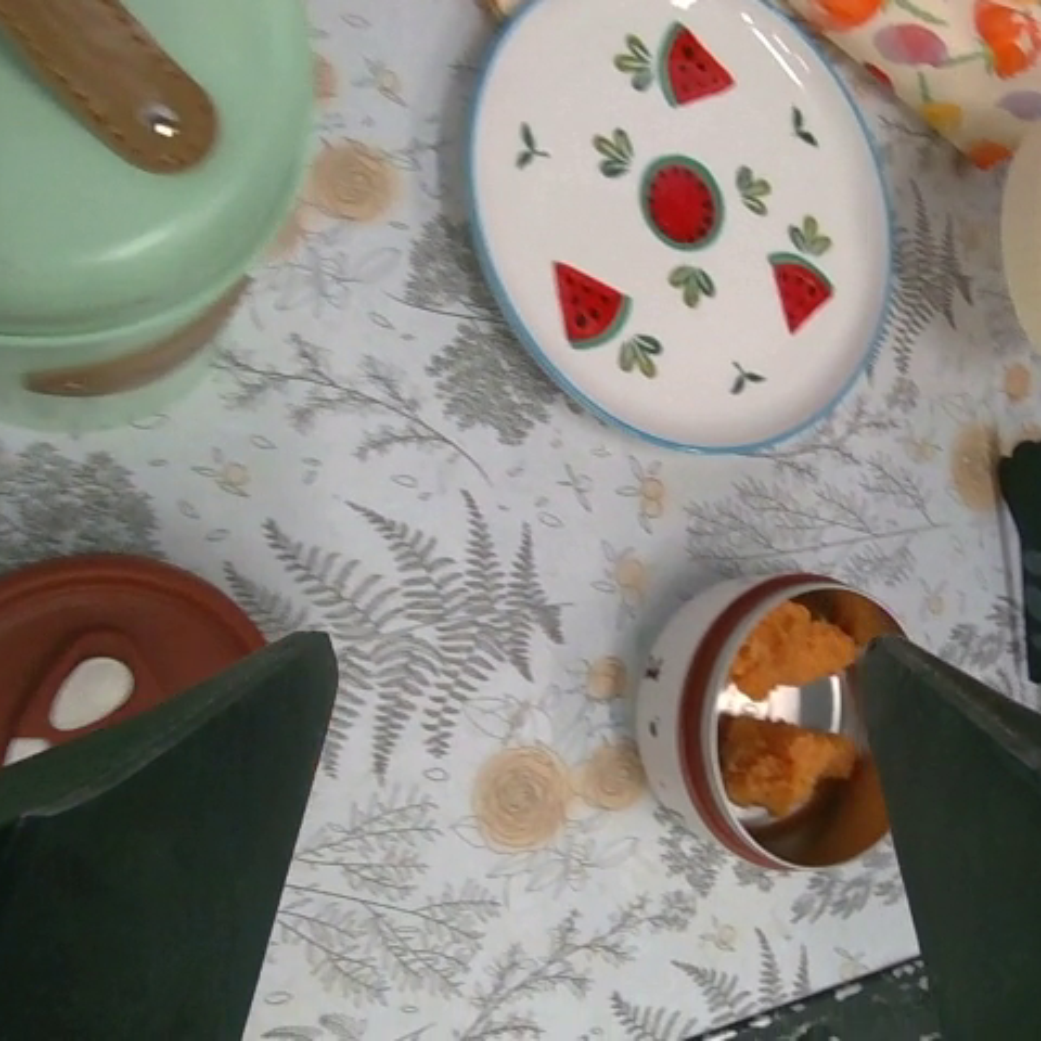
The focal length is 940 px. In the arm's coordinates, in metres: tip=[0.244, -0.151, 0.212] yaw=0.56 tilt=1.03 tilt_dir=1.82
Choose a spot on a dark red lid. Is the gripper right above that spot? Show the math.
Dark red lid: pixel (81, 608)
Going straight down, the gripper lands at: (338, 624)
Gap right in the picture ~ -0.079 m
Gap up in the picture ~ 0.005 m
Picture right, in the arm's axes = (cos(yaw), sin(yaw)) = (cos(0.56), sin(0.56)) = (0.847, 0.531)
Picture up, in the arm's axes = (-sin(yaw), cos(yaw)) = (-0.531, 0.847)
Move = gap right * picture right + gap up * picture up = -0.079 * (0.847, 0.531) + 0.005 * (-0.531, 0.847) = (-0.070, -0.038) m
Target = tip + move = (0.244, -0.151) + (-0.070, -0.038) = (0.174, -0.189) m
Length of the move = sqrt((-0.070)**2 + (-0.038)**2) = 0.080 m
Lined up (within 0.02 m)? 0.080 >= 0.02, so no
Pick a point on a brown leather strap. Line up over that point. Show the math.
Brown leather strap: pixel (144, 107)
Going straight down, the gripper lands at: (338, 624)
Gap right in the picture ~ -0.068 m
Gap up in the picture ~ 0.091 m
Picture right, in the arm's axes = (cos(yaw), sin(yaw)) = (cos(0.56), sin(0.56)) = (0.847, 0.531)
Picture up, in the arm's axes = (-sin(yaw), cos(yaw)) = (-0.531, 0.847)
Move = gap right * picture right + gap up * picture up = -0.068 * (0.847, 0.531) + 0.091 * (-0.531, 0.847) = (-0.106, 0.041) m
Target = tip + move = (0.244, -0.151) + (-0.106, 0.041) = (0.138, -0.110) m
Length of the move = sqrt((-0.106)**2 + 0.041**2) = 0.114 m
Lined up before moving (within 0.02 m)? 0.114 >= 0.02, so no
